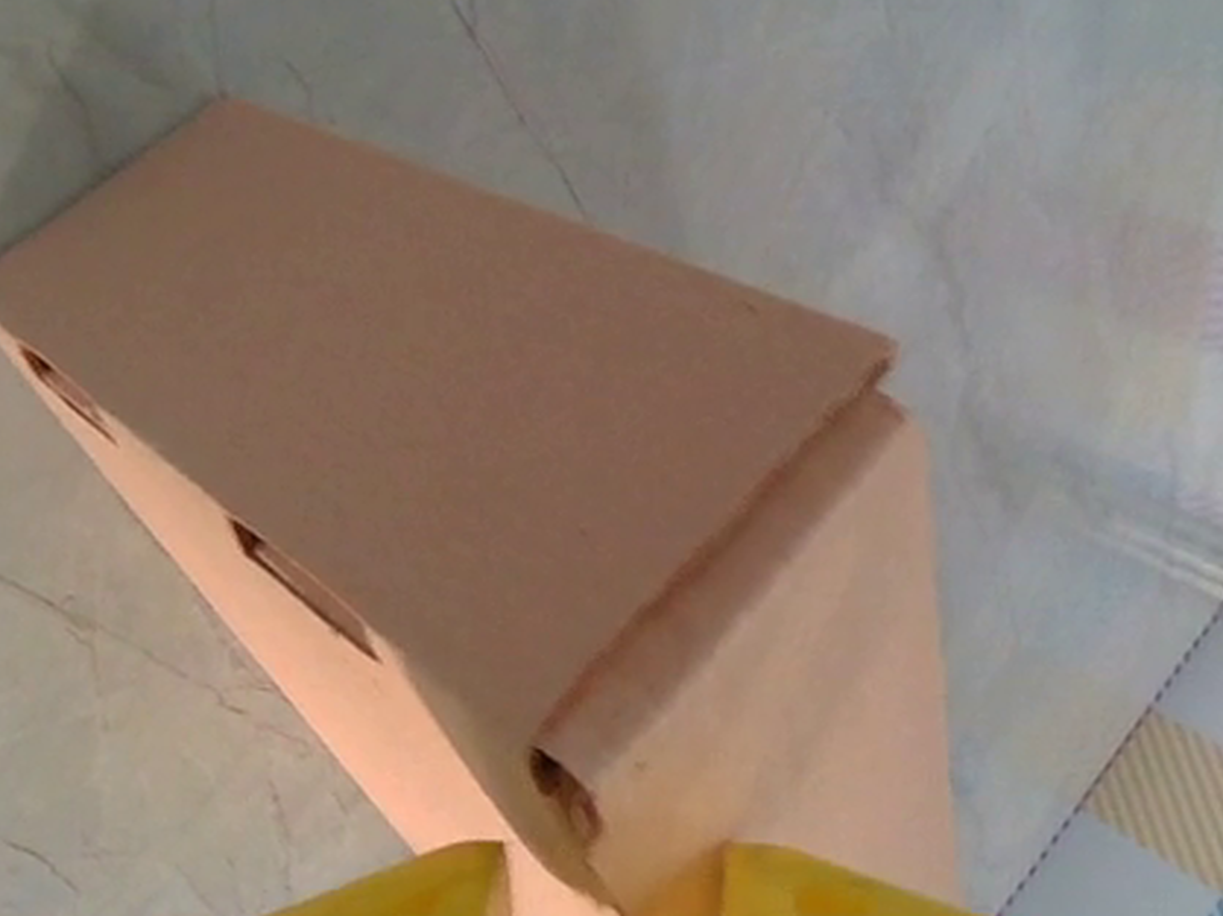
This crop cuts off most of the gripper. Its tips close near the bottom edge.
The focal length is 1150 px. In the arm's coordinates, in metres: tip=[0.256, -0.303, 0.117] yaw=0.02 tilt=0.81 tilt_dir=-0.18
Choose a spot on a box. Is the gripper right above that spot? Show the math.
Box: at (446, 440)
Spot straight below the gripper: (613, 907)
Gap right in the picture ≈ 0.006 m, after correcting for the viewing angle (in raw pixels, the point is left of the landing spot)
Gap up in the picture ≈ 0.033 m
Picture right, in the arm's axes = (cos(yaw), sin(yaw)) = (cos(0.02), sin(0.02)) = (1.000, 0.020)
Picture up, in the arm's axes = (-sin(yaw), cos(yaw)) = (-0.020, 1.000)
Move = gap right × picture right + gap up × picture up = 0.006 × (1.000, 0.020) + 0.033 × (-0.020, 1.000) = (0.005, 0.033) m
New position = tip + move = (0.256, -0.303) + (0.005, 0.033) = (0.261, -0.270) m
Distance to move = √(0.005² + 0.033²) = 0.033 m
Lined up (within 0.02 m)? 0.033 ≥ 0.02, so no
